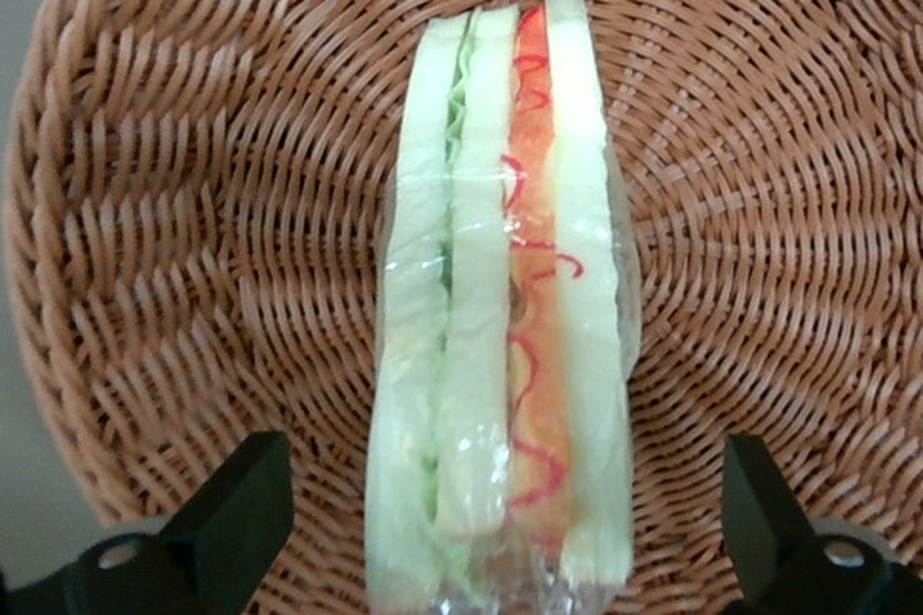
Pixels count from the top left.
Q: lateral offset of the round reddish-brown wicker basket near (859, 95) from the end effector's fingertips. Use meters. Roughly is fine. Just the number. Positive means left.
-0.10
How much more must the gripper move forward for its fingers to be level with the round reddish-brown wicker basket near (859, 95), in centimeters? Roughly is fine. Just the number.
8
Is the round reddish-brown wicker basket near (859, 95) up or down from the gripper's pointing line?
up
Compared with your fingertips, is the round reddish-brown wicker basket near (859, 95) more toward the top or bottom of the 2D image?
top
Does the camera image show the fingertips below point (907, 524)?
no
